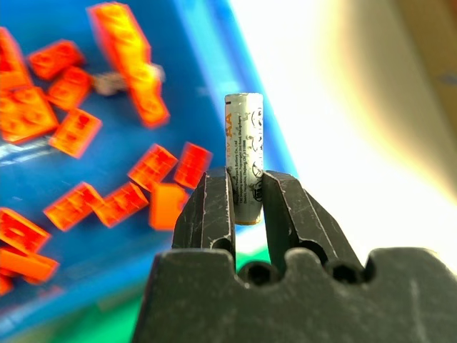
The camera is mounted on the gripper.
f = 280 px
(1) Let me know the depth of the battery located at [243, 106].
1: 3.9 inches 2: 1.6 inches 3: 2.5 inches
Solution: 1
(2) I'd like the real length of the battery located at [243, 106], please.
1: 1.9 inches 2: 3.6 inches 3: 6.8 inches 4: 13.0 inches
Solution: 1
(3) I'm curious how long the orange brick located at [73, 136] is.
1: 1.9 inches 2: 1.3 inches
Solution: 2
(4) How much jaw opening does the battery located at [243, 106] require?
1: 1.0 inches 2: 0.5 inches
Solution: 2
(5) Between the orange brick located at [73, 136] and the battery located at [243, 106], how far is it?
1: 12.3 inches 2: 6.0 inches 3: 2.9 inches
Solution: 2
